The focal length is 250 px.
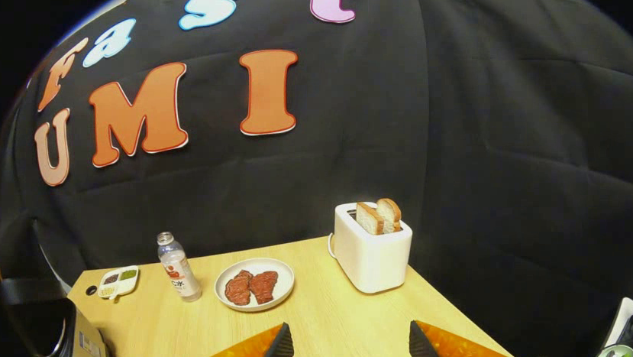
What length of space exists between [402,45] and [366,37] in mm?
144

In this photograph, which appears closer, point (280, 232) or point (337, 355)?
point (337, 355)

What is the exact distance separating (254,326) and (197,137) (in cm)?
58.2

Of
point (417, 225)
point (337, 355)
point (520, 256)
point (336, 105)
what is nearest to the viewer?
point (337, 355)

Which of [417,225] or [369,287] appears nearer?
[369,287]

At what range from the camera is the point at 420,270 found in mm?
908

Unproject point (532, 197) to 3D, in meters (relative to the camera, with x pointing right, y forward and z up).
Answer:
(0.563, 0.463, -0.026)

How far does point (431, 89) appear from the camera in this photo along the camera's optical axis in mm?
783

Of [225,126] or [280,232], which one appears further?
[280,232]

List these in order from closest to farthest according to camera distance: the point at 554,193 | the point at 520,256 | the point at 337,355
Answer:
1. the point at 337,355
2. the point at 554,193
3. the point at 520,256

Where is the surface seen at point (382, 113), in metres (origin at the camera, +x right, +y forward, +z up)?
(0.215, 0.785, 0.254)

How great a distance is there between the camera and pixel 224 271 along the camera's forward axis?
578mm

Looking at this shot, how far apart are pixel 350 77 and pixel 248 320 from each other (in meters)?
0.801

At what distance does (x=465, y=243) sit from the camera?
0.691 meters

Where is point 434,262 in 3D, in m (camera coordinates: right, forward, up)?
(0.462, 0.834, -0.364)

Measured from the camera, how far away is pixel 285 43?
25.62 inches

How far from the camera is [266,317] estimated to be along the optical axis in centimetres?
42.7

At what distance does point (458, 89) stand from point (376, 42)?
326 mm

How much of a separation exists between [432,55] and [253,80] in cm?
63.1

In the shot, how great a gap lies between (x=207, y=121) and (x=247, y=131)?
0.421ft

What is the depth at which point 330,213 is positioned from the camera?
2.733 ft

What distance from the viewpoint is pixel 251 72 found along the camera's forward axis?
2.137 ft

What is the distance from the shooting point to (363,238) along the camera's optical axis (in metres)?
0.443
